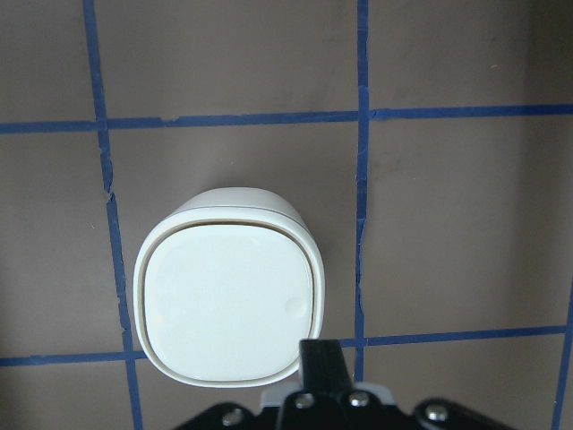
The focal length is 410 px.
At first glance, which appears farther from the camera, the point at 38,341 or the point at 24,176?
the point at 38,341

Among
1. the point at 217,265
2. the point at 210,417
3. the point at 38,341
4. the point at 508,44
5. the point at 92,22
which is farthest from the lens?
the point at 38,341

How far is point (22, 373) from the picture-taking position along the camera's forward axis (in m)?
0.436

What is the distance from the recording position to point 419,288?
43.9 centimetres

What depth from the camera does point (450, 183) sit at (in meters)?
0.414

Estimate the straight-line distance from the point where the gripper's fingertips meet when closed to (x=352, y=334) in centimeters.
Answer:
30.1

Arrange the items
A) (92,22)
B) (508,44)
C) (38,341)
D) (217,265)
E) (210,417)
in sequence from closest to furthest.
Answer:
(210,417)
(217,265)
(92,22)
(508,44)
(38,341)

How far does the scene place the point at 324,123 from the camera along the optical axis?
0.394 meters

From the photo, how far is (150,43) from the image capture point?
14.48 inches

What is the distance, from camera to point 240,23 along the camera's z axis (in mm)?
369

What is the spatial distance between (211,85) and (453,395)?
1.397 ft

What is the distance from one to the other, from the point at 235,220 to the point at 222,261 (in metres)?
0.028

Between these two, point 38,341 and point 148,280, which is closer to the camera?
point 148,280

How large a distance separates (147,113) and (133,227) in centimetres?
11.1

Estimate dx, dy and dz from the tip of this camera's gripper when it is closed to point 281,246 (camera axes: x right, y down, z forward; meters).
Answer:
(-0.018, -0.037, 0.116)

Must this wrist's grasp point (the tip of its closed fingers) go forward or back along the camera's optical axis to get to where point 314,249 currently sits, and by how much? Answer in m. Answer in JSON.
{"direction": "forward", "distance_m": 0.122}

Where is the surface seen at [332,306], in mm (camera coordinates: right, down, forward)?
(43, 100, 438)

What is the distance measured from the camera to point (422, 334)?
1.481 feet

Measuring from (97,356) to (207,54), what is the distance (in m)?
0.328

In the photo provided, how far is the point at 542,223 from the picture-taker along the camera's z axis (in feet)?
1.410

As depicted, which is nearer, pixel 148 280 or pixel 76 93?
pixel 148 280

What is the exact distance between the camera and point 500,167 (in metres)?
0.414

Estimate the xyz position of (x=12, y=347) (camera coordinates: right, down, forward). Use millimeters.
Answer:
(-292, 141, 429)

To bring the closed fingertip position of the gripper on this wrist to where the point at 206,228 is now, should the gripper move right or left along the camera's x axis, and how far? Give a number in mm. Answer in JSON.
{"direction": "left", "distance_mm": 67}

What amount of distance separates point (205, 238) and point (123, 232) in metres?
0.173

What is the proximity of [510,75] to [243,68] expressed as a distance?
0.830ft

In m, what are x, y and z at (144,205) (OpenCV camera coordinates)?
(-0.143, -0.006, 0.401)
